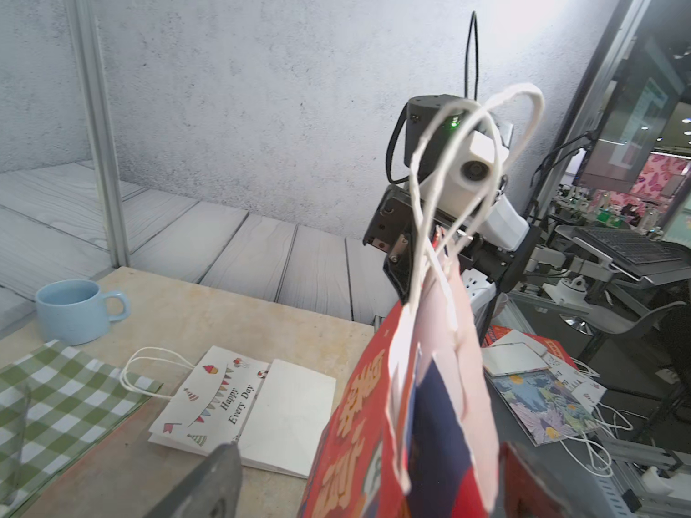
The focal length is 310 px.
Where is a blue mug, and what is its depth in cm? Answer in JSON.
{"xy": [75, 320], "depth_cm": 54.0}
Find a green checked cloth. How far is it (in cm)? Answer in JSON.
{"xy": [82, 402], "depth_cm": 47.9}
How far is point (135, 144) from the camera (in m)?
0.716
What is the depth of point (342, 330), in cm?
79.8
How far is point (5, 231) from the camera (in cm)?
55.9
